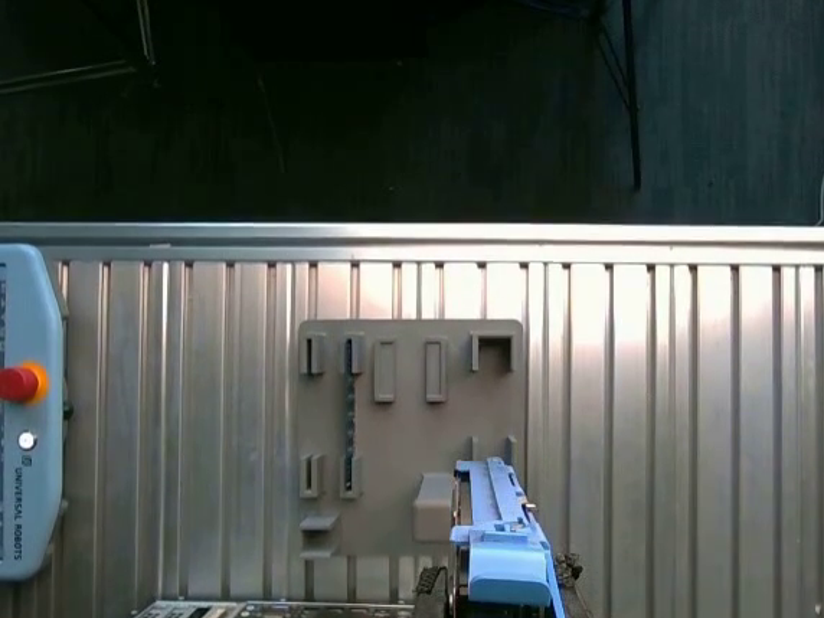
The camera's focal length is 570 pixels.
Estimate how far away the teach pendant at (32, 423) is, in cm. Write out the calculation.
True span ≈ 28.6 cm
Opposite edges: (32, 247), (32, 575)
Span in pixels = 575 - 247 = 328 px
Depth = focal length · true span / span in pixels = 570 · 28.6 / 328 = 49.7 cm
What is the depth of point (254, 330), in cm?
53.4
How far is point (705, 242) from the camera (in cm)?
53.4
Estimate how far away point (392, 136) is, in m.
1.344
